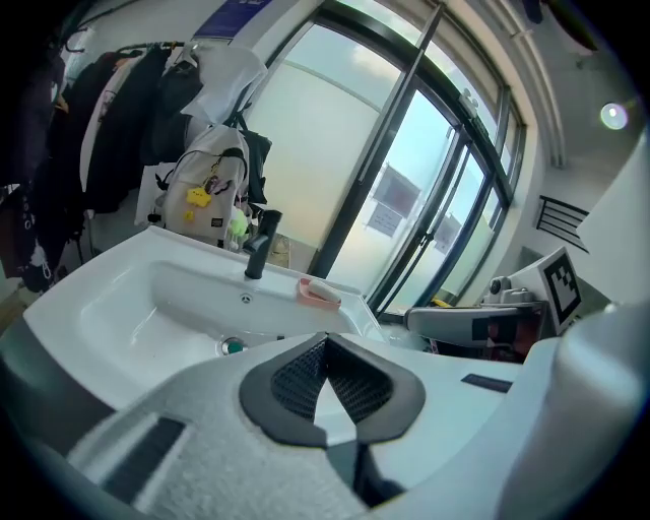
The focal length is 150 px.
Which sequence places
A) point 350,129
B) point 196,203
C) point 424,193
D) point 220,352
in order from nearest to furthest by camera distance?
point 220,352 < point 196,203 < point 350,129 < point 424,193

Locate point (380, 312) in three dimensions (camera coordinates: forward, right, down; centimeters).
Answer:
(166.8, 64.5, 64.0)

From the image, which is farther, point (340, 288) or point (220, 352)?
point (340, 288)

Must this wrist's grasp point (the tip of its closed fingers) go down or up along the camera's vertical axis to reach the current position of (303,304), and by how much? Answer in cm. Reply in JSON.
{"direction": "down", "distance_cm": 6.4}

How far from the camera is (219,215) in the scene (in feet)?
1.45

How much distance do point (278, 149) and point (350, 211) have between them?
68.3 centimetres

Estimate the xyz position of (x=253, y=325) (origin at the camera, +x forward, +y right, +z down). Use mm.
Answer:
(343, -177, 170)

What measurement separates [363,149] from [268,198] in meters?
0.80

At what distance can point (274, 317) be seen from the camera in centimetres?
35.8

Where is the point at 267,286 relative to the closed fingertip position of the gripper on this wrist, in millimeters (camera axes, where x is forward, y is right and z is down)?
(249, -148, 19)

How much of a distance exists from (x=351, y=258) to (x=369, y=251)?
0.579 feet

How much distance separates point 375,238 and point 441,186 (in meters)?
0.86

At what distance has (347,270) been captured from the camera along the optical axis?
4.669 feet

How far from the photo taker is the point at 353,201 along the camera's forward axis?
3.618ft

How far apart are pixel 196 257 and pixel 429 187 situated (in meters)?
1.74

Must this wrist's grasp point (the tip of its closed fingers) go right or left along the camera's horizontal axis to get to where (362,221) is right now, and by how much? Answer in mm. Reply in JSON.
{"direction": "right", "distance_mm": 301}

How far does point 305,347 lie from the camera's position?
0.08m

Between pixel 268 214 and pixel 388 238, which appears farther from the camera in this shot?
pixel 388 238

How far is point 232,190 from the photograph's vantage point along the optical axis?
44.4cm

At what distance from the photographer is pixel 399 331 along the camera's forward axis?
5.821 ft

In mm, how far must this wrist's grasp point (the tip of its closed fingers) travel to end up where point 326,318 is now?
301

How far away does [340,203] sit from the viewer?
1.13m

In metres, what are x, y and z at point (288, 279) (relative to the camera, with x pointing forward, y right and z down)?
(0.421, -0.101, 0.063)

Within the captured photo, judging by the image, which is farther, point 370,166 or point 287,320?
point 370,166

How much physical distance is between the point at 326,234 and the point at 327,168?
503 mm

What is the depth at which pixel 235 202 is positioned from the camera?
49.2 cm

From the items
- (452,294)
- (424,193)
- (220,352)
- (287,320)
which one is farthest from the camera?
(452,294)
